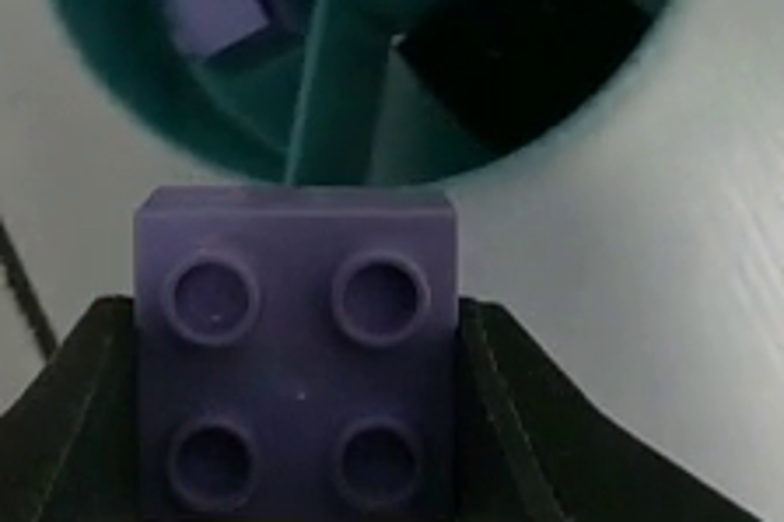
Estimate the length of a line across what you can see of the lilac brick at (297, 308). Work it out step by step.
Actual size ≈ 3.2 cm
Edge pixels: (297, 190), (297, 520)
Size in the image = 520 - 190 = 330 px
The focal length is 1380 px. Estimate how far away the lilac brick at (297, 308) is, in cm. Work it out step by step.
Distance from the camera = focal length × actual size / size in the image = 1380 × 3.2 / 330 = 13.4 cm
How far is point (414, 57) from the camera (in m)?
0.31
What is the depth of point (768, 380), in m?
0.34
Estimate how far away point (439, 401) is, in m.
0.14
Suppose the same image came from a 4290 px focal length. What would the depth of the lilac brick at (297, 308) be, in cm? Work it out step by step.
Distance from the camera = focal length × actual size / size in the image = 4290 × 3.2 / 330 = 41.6 cm
